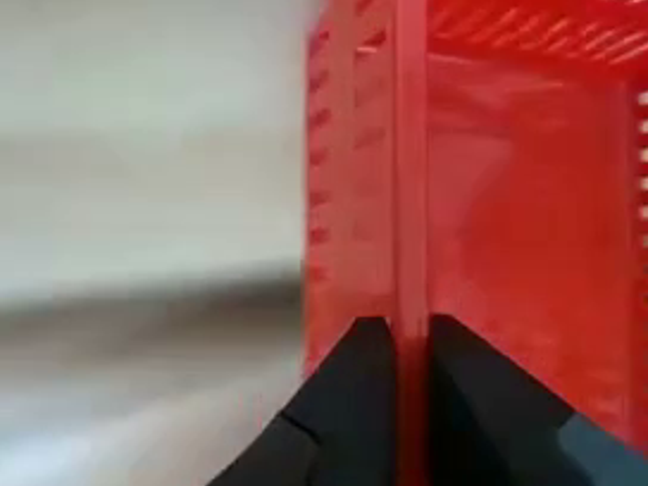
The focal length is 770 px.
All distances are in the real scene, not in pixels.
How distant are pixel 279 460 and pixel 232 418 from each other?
0.840 feet

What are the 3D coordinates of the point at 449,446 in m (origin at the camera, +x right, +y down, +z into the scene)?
(0.013, 0.021, 0.080)

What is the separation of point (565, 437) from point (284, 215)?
0.823ft

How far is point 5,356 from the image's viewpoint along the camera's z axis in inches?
11.70

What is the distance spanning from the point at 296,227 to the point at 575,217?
0.487 feet

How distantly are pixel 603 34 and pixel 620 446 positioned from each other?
0.127 meters

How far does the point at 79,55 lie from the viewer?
328 millimetres

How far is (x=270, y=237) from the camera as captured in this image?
0.307 meters

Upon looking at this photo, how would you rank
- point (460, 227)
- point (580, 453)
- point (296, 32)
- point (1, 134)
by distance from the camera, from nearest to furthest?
point (580, 453), point (460, 227), point (1, 134), point (296, 32)

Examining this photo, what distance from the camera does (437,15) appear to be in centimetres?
16.1

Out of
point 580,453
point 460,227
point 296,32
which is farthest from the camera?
point 296,32

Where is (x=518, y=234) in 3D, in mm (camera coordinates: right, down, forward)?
(45, -2, 178)

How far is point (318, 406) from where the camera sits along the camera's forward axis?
7.7 centimetres

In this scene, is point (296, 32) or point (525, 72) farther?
point (296, 32)

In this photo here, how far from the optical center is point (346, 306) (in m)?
0.121

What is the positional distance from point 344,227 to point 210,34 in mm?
257

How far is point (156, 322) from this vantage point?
323mm

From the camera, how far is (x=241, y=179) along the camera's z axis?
320 mm

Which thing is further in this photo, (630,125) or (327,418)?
(630,125)

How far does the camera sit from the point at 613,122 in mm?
192

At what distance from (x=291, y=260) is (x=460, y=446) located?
231 millimetres

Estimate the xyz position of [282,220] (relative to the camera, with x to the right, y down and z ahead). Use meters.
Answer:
(-0.017, -0.009, 0.315)

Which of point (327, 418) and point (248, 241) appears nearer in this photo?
point (327, 418)
